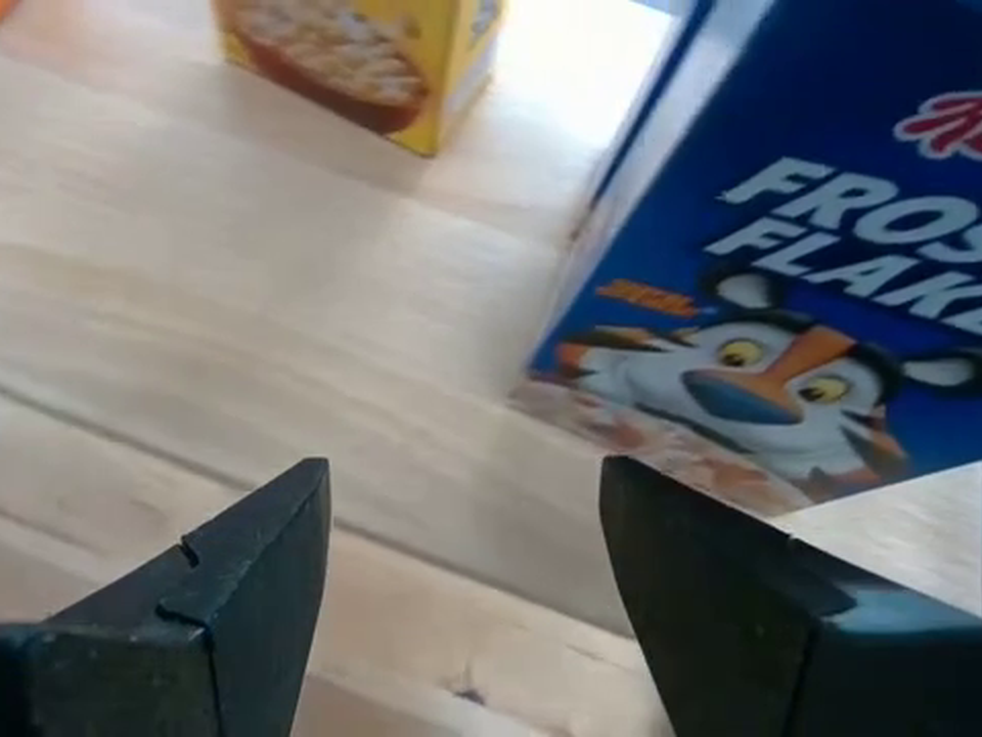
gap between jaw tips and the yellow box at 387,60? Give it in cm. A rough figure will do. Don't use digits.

eleven centimetres

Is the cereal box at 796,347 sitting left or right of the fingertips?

right

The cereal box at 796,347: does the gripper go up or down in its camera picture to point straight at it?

up

